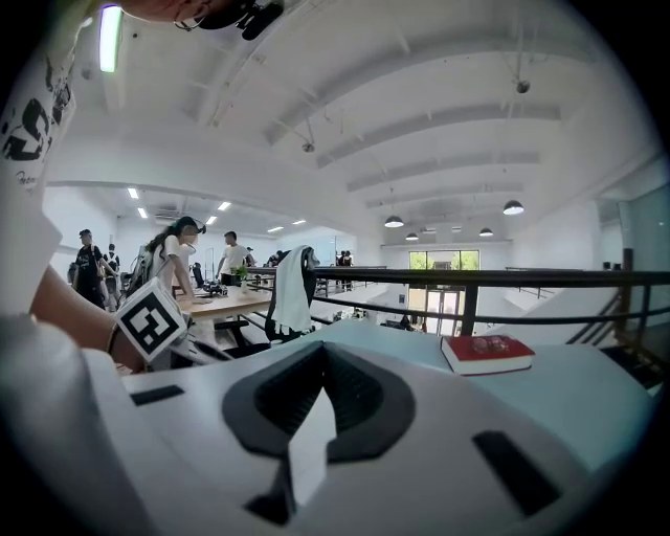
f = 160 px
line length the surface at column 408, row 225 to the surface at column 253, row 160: 18.1 feet
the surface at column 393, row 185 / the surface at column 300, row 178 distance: 8.8 feet
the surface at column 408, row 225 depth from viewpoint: 18.6 feet
